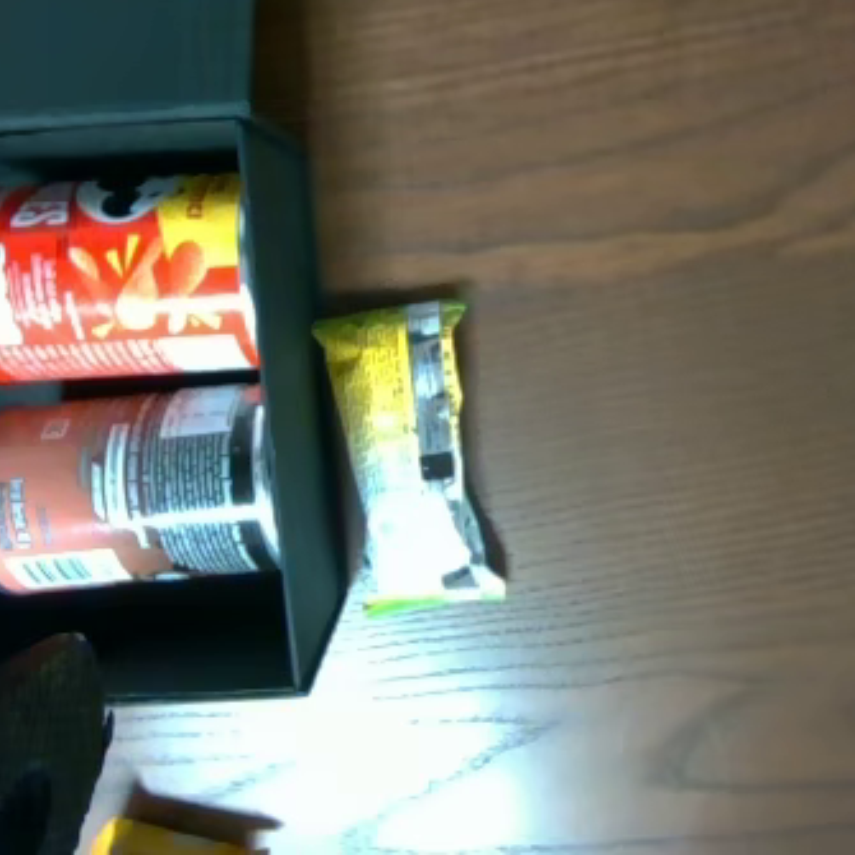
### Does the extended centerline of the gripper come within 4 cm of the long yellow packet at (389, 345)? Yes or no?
No.

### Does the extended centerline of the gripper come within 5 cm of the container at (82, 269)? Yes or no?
No.

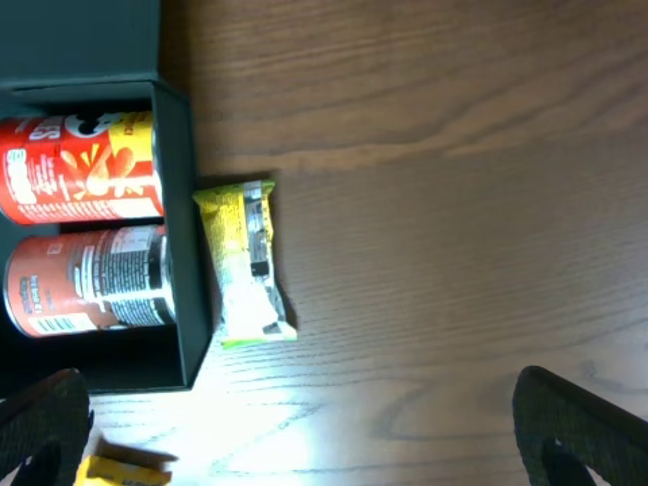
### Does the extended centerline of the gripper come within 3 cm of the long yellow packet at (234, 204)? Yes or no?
No.

